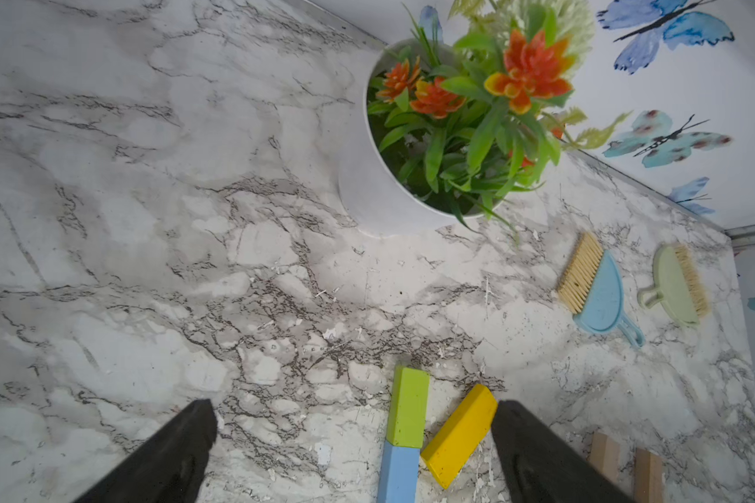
Give the along-axis distance from the fingertip plane to the white plant pot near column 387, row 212. Answer in a sentence.
The approach depth from the fingertips to the white plant pot is about 5.6 inches.
Give the along-axis distance from the fingertip plane to the lime-green block near column 407, row 410. Answer in a sentence.
The approach depth from the fingertips to the lime-green block near column 407, row 410 is about 4.3 inches.
Give the along-axis distance from the fingertip plane to the yellow block near column 454, row 443. Answer in a sentence.
The approach depth from the fingertips to the yellow block near column 454, row 443 is about 4.1 inches.
Is the yellow block near column 454, row 443 found on the right side of the jaws from the camera's view? Return a boolean.
True
how far left right up down to get on the white plant pot
Answer in a sentence.
In the wrist camera view, aligning the jaws with the white plant pot takes a move of 1.0 inches to the right and 0.4 inches up.
I need to line up with the lime-green block near column 407, row 410. How far sideways? Answer in a sentence.
The horizontal offset in the image from the tool tip to the lime-green block near column 407, row 410 is 2.0 inches to the right.
What vertical offset, in the gripper frame, lies between the yellow block near column 454, row 443 and the gripper's approach axis? Answer in a sentence.
Measured in the wrist cam image, the yellow block near column 454, row 443's vertical distance from the end effector's aim line is 7.4 inches down.
